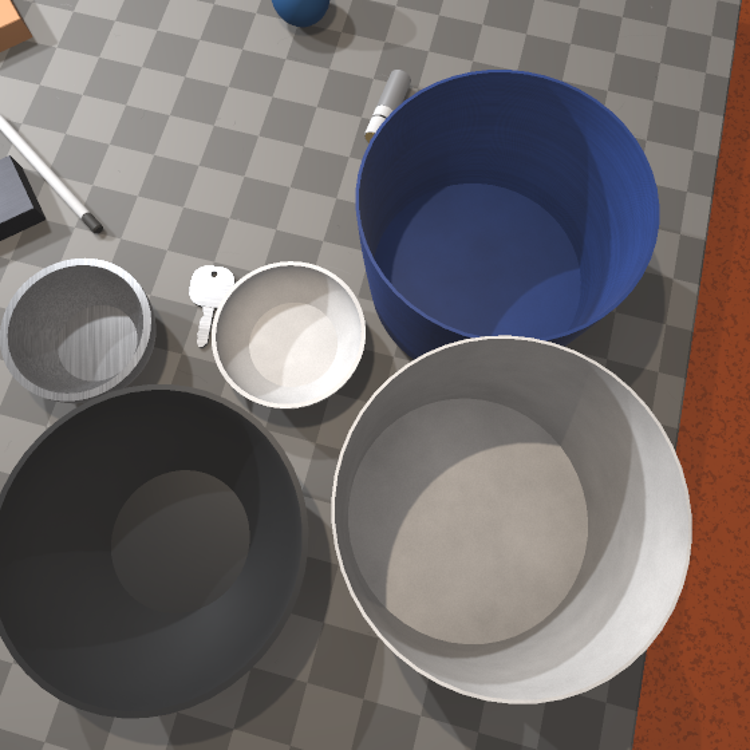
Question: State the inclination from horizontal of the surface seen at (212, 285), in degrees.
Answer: 0

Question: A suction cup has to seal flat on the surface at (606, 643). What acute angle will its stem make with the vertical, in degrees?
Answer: 90

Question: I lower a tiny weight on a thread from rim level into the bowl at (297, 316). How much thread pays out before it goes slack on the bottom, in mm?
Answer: 21

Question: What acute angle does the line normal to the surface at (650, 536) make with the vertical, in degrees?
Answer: 90

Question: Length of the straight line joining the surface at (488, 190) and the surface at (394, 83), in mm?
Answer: 93

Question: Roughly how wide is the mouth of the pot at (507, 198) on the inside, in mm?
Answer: 139

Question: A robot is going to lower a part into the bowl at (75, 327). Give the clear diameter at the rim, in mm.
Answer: 74

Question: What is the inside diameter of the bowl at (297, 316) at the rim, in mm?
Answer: 81

